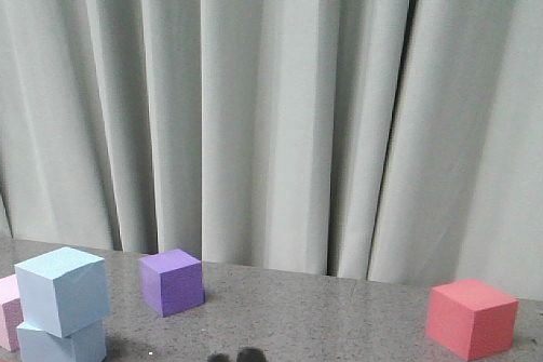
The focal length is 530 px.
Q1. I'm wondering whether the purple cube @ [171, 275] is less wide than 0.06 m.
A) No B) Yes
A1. A

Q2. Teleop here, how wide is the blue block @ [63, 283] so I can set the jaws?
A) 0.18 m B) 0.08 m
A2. B

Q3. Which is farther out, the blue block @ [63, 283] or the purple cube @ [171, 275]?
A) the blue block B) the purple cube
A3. B

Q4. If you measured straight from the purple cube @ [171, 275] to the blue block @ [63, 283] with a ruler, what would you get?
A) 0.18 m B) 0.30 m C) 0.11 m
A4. A

